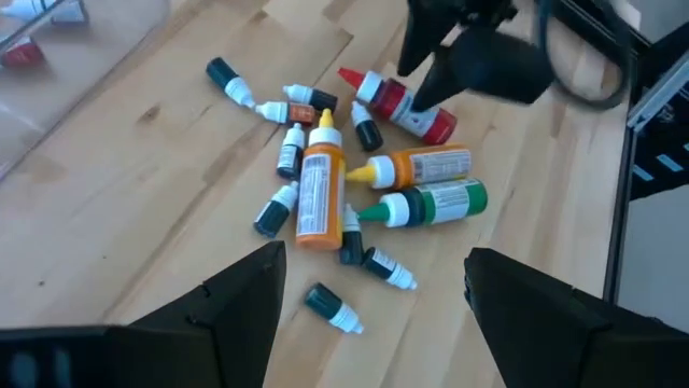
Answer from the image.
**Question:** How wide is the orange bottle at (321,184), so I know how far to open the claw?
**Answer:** approximately 32mm

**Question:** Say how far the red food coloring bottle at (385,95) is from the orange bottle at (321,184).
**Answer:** approximately 104mm

